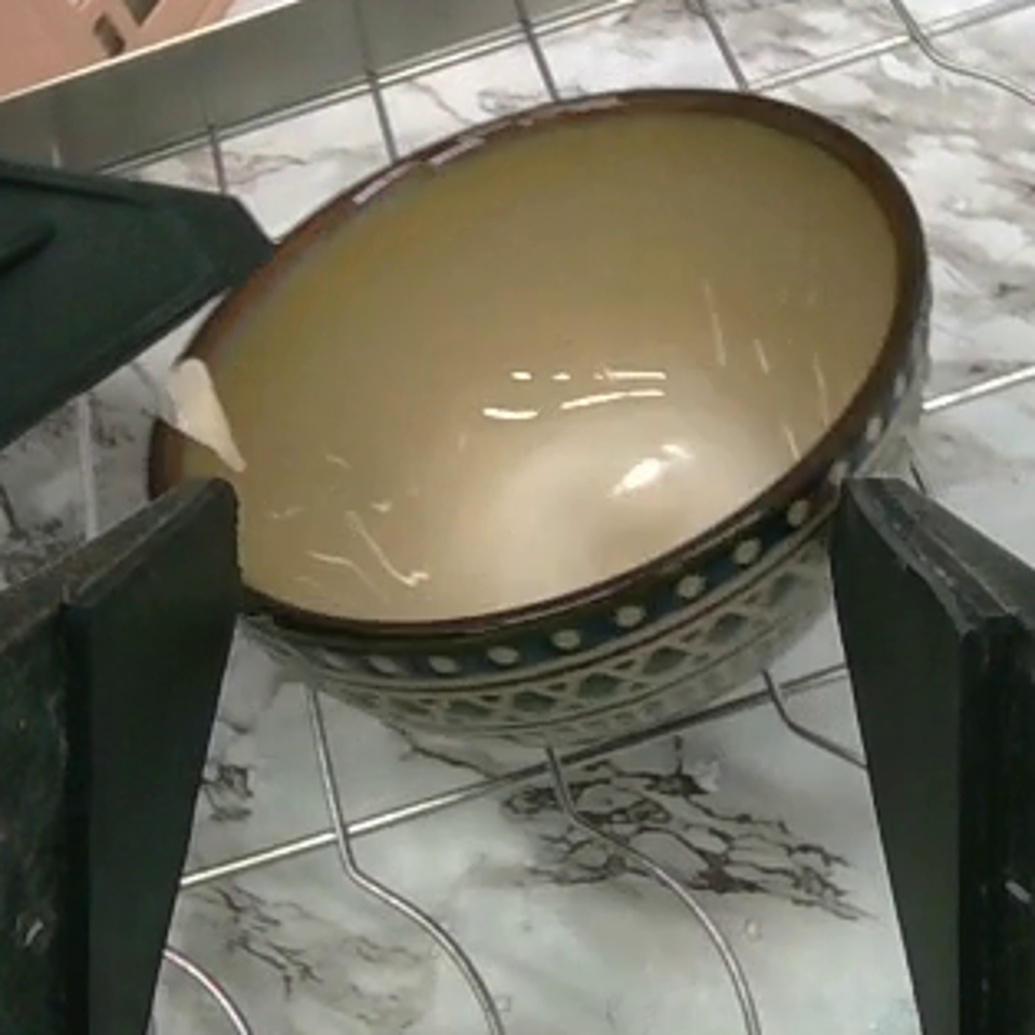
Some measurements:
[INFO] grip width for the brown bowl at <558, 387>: 10.9 cm.
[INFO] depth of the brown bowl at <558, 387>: 21.3 cm.
